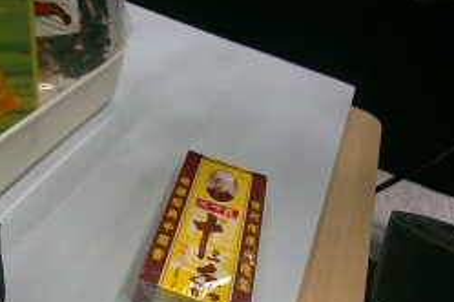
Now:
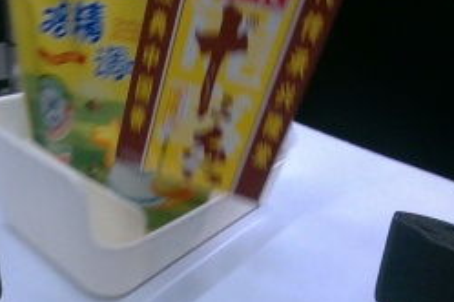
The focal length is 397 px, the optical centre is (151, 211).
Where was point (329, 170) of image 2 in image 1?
[176, 58]
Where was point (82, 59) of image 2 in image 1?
out of view
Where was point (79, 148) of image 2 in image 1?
out of view
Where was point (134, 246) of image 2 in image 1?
out of view
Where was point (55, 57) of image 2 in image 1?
out of view
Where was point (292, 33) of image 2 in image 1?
out of view
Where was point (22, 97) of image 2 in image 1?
out of view
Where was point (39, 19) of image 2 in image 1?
out of view
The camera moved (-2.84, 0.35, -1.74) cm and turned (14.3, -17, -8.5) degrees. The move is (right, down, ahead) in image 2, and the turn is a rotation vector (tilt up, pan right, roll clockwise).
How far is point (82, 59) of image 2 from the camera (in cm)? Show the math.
In image 1: out of view, so can't triangulate
Depth: about 23.7 cm
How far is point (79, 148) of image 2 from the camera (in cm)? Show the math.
In image 1: out of view, so can't triangulate
Depth: about 26.2 cm
